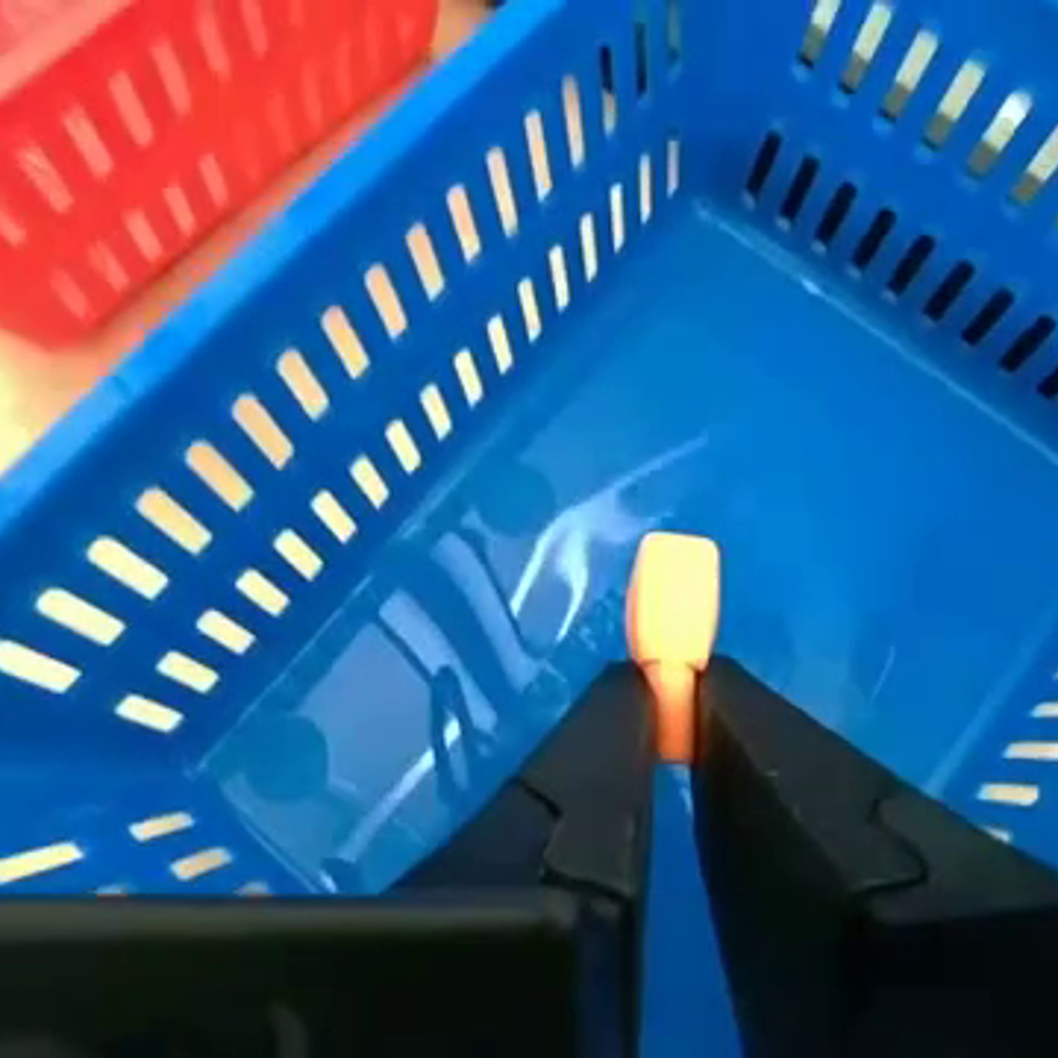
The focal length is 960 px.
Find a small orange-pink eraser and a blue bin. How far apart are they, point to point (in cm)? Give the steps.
Small orange-pink eraser: pixel (674, 612), depth ≈ 10.5 cm
Blue bin: pixel (39, 747), depth ≈ 10.8 cm
Offset across the image ≈ 7.4 cm
Depth offset = 10.8 − 10.5 = 0.3 cm
Distance = √(offset across the image² + depth offset²) = √(7.4² + 0.3²) = 7.4 cm
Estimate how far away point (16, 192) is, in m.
0.12
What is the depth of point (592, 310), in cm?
15.4
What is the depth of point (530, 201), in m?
0.12
